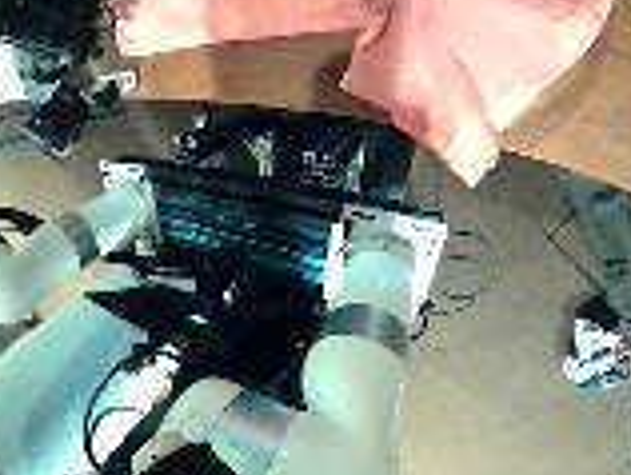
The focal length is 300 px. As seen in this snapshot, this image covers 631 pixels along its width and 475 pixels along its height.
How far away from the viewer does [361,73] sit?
246mm

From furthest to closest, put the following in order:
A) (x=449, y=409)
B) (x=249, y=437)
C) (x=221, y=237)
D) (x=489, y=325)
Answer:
1. (x=449, y=409)
2. (x=489, y=325)
3. (x=221, y=237)
4. (x=249, y=437)

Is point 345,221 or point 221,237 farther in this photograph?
point 221,237

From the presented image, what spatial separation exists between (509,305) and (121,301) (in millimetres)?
1337

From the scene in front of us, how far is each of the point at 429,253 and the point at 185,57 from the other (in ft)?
1.244

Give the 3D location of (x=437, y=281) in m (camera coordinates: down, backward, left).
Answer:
(0.182, -1.204, -0.500)

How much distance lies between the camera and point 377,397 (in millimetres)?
214

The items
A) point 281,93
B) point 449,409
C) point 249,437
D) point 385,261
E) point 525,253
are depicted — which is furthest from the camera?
point 449,409

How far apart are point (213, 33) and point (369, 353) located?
35.1 cm

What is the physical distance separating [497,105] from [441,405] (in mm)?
1782

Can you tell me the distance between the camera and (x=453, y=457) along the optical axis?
1.778m

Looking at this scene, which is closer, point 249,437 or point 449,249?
point 249,437

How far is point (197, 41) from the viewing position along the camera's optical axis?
0.279 meters

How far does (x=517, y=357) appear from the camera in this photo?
1.235 meters

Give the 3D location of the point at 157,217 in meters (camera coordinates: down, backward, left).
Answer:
(-0.034, -0.506, 0.288)

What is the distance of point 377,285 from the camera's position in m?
0.319

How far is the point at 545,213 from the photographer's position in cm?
92.8

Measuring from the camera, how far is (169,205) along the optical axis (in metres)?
0.486

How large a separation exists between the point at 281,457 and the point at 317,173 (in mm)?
352

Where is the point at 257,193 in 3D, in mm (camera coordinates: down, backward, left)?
(-62, -419, 82)

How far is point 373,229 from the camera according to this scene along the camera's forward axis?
1.254ft

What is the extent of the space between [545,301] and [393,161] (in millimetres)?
938

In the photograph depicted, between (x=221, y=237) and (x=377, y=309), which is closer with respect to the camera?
(x=377, y=309)
